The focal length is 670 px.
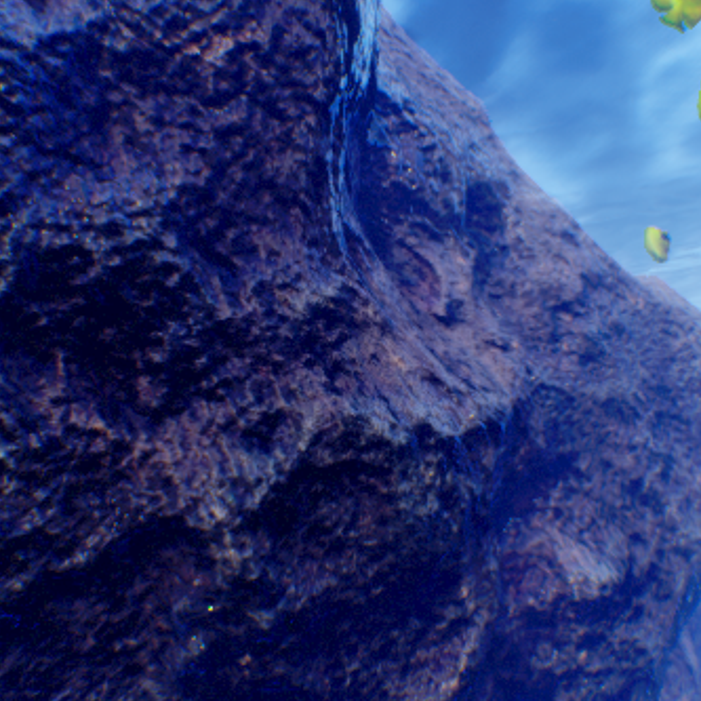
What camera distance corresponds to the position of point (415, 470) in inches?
141

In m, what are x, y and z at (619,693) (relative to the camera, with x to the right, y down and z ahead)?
(2.17, 2.76, 5.40)

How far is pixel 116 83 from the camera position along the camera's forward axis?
318 cm

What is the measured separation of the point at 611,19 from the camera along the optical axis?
11.2 metres

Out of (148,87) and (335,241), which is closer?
(148,87)

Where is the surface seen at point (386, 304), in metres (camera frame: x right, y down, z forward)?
(0.23, -0.29, 4.26)

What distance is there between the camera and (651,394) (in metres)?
6.13

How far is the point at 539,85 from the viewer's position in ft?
41.7

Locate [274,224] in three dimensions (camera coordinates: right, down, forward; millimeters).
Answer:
(-403, -677, 3609)

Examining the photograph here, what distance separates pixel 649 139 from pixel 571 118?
276 cm

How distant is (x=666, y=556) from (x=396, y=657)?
2.96m

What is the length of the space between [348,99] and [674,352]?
13.6ft

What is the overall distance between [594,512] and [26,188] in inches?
182

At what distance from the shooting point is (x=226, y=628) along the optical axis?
3.24 metres

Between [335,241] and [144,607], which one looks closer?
[144,607]

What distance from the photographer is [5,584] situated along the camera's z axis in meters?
2.72

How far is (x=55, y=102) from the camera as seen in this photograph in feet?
9.85

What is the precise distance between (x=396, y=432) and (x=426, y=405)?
357mm

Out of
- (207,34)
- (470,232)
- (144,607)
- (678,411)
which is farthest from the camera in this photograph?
(678,411)

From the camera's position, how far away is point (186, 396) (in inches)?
123

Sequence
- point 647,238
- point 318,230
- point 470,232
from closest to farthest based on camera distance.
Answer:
point 318,230
point 470,232
point 647,238

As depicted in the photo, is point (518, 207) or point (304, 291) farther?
point (518, 207)

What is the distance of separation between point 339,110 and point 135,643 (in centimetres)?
299
